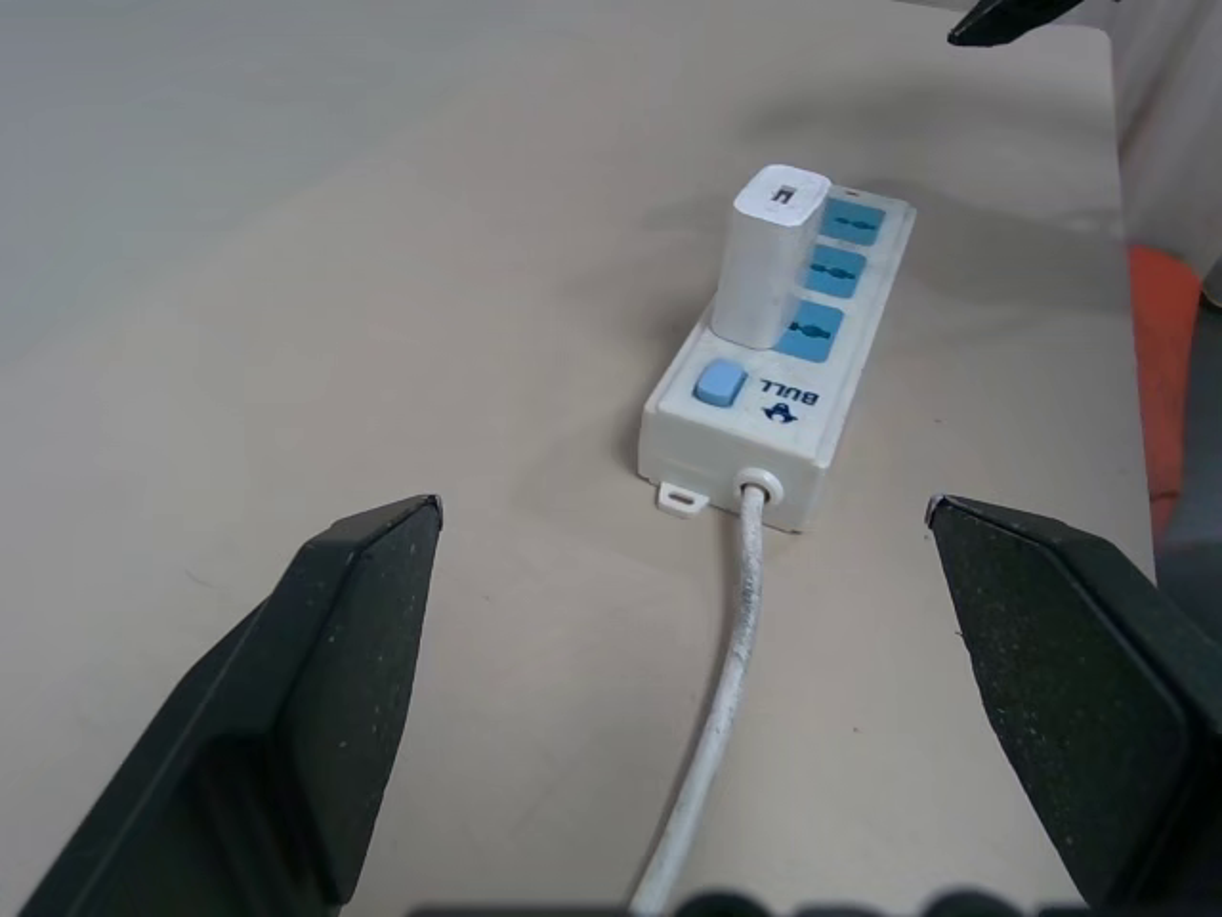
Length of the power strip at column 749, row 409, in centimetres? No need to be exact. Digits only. 10
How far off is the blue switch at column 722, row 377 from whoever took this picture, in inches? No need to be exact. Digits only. 9
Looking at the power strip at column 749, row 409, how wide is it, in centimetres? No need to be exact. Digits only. 5
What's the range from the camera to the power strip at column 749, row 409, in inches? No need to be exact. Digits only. 9
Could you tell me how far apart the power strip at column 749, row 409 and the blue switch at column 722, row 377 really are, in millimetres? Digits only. 12
